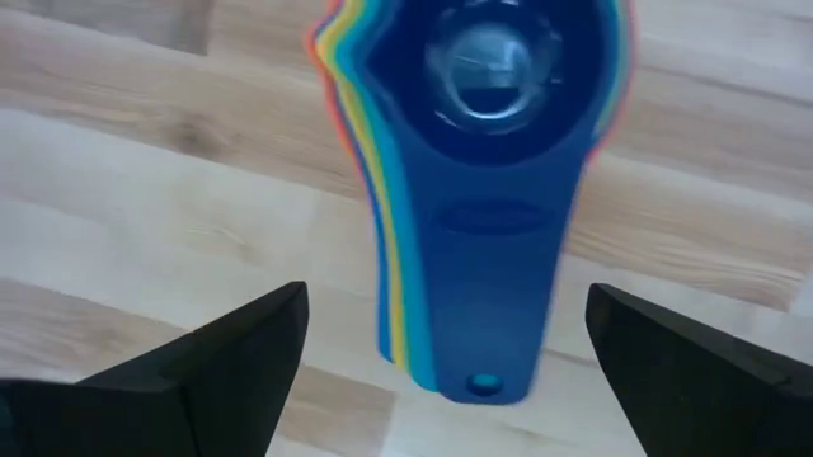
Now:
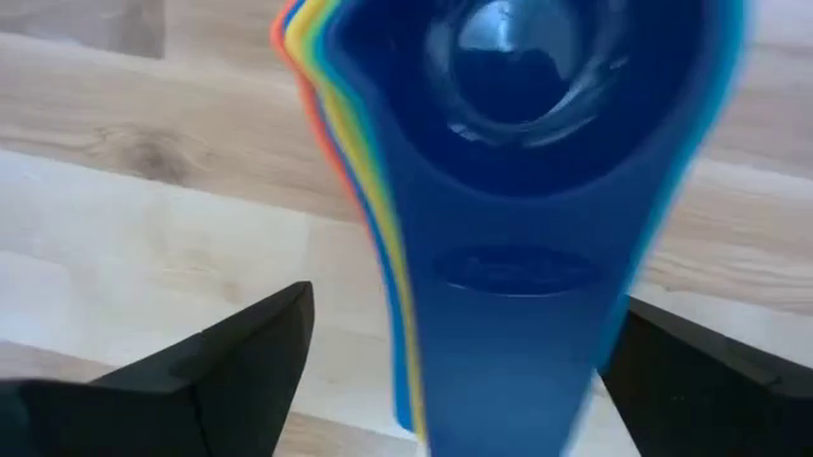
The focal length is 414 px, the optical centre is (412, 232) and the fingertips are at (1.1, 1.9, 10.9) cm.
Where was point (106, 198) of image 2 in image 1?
[147, 168]
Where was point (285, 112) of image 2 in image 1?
[301, 104]
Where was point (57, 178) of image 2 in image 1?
[108, 149]
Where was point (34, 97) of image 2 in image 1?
[95, 80]
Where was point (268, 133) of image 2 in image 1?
[287, 121]
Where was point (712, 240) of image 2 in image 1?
[639, 226]
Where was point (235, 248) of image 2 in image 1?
[253, 215]
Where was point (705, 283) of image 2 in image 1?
[639, 263]
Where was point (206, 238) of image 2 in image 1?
[229, 205]
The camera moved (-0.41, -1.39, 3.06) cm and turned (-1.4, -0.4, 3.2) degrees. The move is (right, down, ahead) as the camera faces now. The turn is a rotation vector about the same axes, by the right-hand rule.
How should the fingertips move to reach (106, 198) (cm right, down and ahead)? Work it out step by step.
Match in image 1: (147, 168)
Lens distortion: small
With the camera's turn undone = (147, 168) rotated by (1.4, 0.4, -3.2) degrees = (147, 173)
Shift in x = 147 - 106 = 41 px
Pixels from centre = 147 - 412 = -265 px
Depth = (focal length * move right - pixels from centre * move ahead) / shift = (414 * (-0.41) - (-265) * 3.06) / 41 = (-169.74 - (-810.9)) / 41 = 641.16 / 41 = 15.6 cm
Right of the camera: about -11.7 cm
Down from the camera: about -1.3 cm
From the fingertips = (right, down, depth) - fingertips = (-11.7, -1.3, 15.6) - (1.1, 1.9, 10.9) = (-12.8, -3.2, 4.7) cm
Would the fingertips close on that exact spot? no
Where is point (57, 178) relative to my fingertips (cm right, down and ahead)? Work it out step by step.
Match in image 1: (108, 149)
Lens distortion: small
With the camera's turn undone = (108, 149) rotated by (1.4, 0.4, -3.2) degrees = (107, 156)
Shift in x = 107 - 57 = 50 px
Pixels from centre = 107 - 412 = -305 px
Depth = (focal length * move right - pixels from centre * move ahead) / shift = (414 * (-0.41) - (-305) * 3.06) / 50 = (-169.74 - (-933.3)) / 50 = 763.56 / 50 = 15.3 cm
Right of the camera: about -13.3 cm
Down from the camera: about -2.0 cm
From the fingertips = (right, down, depth) - fingertips = (-13.3, -2.0, 15.3) - (1.1, 1.9, 10.9) = (-14.4, -3.9, 4.4) cm
Would the fingertips close on that exact spot? no
